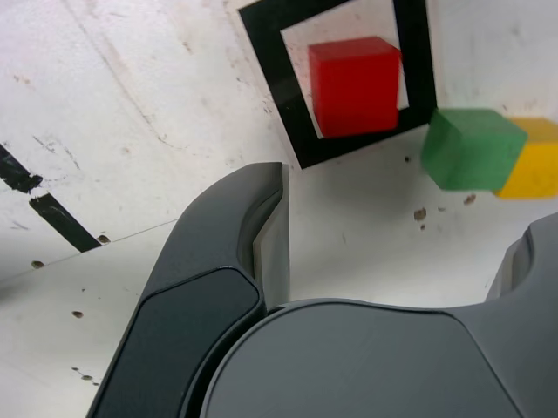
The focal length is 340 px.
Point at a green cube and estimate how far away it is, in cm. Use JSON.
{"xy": [471, 145], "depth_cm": 18.8}
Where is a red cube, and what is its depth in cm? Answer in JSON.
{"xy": [355, 86], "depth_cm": 16.9}
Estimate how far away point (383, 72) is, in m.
0.166
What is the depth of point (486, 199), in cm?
26.8
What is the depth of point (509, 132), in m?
0.187
